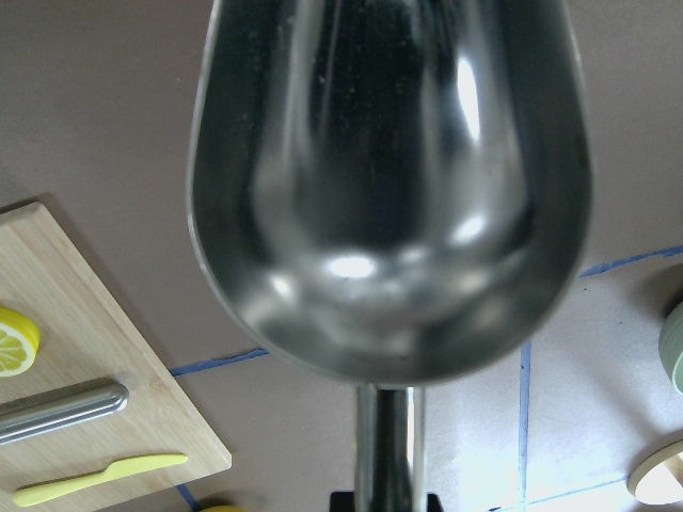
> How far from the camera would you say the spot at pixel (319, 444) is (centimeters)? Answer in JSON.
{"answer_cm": 54}
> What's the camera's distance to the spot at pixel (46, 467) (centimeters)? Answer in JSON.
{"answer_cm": 47}
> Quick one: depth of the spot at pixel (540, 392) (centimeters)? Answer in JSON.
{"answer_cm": 55}
